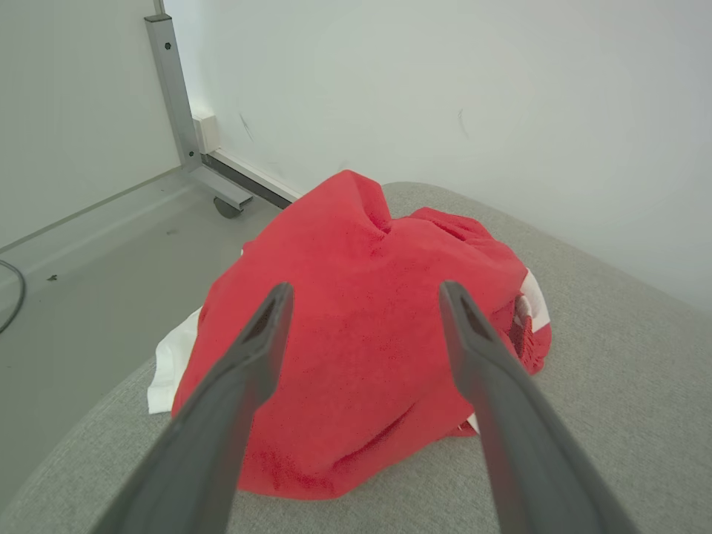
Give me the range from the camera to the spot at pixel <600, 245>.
53 centimetres

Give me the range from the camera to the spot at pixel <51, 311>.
78 centimetres

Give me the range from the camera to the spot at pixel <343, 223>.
22 centimetres

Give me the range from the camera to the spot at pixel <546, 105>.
48 centimetres

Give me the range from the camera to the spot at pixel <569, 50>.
43 centimetres

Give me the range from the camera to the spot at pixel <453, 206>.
45 centimetres

